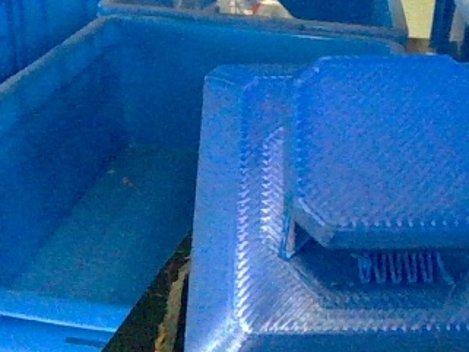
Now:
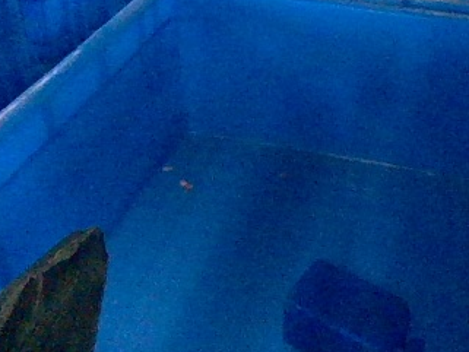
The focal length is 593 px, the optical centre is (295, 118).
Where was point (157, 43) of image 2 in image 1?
[102, 62]
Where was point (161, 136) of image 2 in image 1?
[105, 143]
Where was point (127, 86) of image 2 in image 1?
[80, 93]
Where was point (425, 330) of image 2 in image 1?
hidden
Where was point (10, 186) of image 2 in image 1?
out of view
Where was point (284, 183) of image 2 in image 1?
hidden
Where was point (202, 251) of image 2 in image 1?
[143, 228]
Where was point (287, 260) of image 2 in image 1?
hidden
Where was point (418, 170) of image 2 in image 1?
hidden
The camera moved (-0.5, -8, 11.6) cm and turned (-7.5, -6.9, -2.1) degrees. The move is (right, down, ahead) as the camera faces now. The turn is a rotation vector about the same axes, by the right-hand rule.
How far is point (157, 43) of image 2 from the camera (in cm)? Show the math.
In image 1: (102, 62)
Lens distortion: small
With the camera's turn undone = (102, 62) rotated by (7.5, 6.9, 2.1) degrees = (179, -21)
Disparity in y = -21 - 43 = -64 px
Pixels from centre = -21 - 118 = -139 px
Depth = (focal length · move down - pixels from centre · move ahead) / disparity = (593 · (-8) - (-139) · 11.6) / (-64) = (-4744 - (-1612.4)) / (-64) = -3131.6 / (-64) = 48.9 cm
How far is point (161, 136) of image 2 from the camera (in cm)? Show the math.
In image 1: (105, 143)
Lens distortion: small
With the camera's turn undone = (105, 143) rotated by (7.5, 6.9, 2.1) degrees = (181, 60)
Disparity in y = 60 - 136 = -76 px
Pixels from centre = 60 - 118 = -58 px
Depth = (focal length · move down - pixels from centre · move ahead) / disparity = (593 · (-8) - (-58) · 11.6) / (-76) = (-4744 - (-672.8)) / (-76) = -4071.2 / (-76) = 53.6 cm
